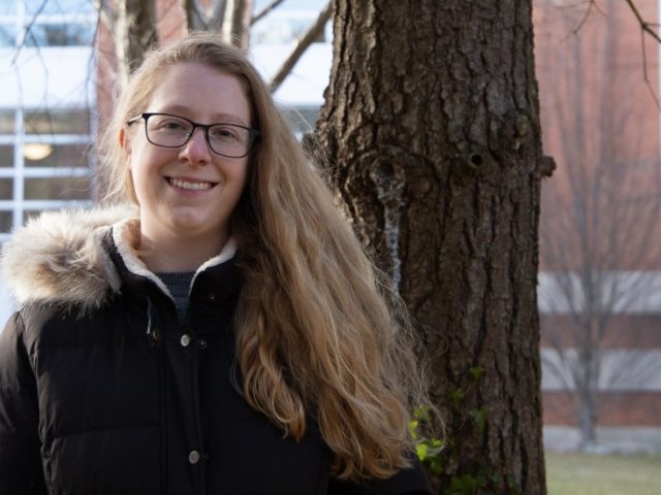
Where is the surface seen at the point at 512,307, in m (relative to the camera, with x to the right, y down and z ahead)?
(0.61, 0.20, 3.56)

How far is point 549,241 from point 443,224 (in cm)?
1643

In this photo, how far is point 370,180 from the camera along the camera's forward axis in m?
3.54

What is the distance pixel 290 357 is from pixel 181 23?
22.2 ft

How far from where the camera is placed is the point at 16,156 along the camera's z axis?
1964cm

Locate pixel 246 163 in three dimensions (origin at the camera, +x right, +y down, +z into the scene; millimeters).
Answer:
(-199, -199, 2520)

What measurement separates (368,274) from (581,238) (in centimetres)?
1729

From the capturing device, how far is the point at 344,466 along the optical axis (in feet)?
8.22

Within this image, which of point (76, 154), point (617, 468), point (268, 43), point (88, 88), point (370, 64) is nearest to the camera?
point (370, 64)

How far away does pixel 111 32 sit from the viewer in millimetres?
8430

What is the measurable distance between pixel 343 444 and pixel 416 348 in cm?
107

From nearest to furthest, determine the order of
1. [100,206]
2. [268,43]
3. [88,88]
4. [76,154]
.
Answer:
[100,206], [88,88], [76,154], [268,43]

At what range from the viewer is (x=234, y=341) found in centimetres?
248

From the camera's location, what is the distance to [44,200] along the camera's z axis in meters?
17.4

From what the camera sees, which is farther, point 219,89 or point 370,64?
point 370,64

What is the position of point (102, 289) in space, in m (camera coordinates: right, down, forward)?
(-0.52, 0.10, 2.45)

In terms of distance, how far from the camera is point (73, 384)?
2340 mm

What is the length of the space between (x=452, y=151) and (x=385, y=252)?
1.33ft

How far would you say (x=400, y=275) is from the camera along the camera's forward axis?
11.7 feet

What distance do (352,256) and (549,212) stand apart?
17.5 meters

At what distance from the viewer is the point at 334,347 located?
251cm

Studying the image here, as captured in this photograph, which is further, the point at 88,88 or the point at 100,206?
the point at 88,88

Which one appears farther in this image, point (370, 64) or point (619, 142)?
point (619, 142)
